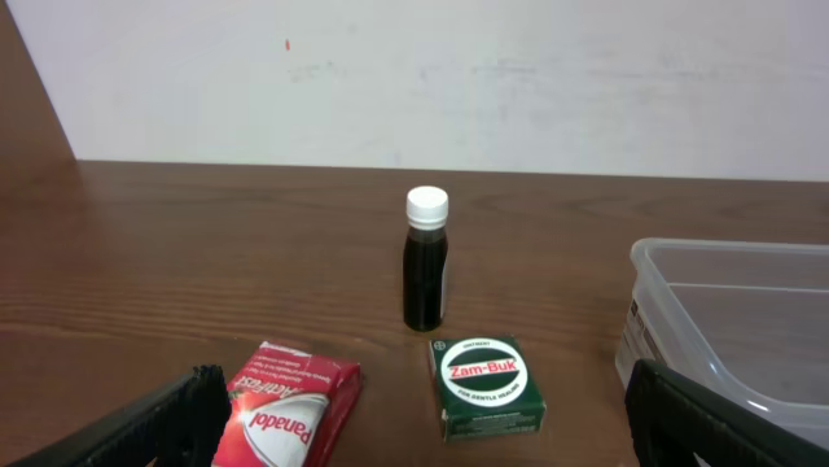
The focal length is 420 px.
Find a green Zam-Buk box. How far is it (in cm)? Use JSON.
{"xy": [490, 401], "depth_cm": 25.8}
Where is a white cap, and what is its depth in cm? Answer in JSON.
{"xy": [428, 200], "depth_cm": 29.1}
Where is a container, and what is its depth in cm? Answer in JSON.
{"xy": [729, 311], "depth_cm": 29.4}
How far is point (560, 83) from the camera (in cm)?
54.4
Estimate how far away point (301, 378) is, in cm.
25.7
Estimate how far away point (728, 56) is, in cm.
51.2
